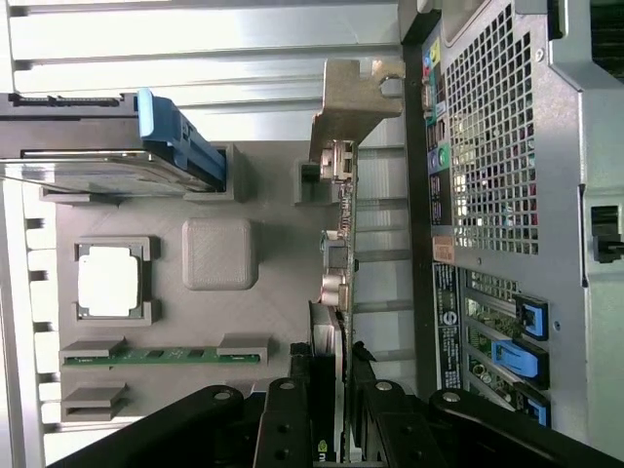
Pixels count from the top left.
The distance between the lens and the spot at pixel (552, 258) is 5.9 in.
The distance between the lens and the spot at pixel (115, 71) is 11.5 in.
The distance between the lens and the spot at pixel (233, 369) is 11.4 in.
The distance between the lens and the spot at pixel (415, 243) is 11.2 in.
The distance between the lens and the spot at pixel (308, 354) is 5.5 in.
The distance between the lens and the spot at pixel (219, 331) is 11.5 in.
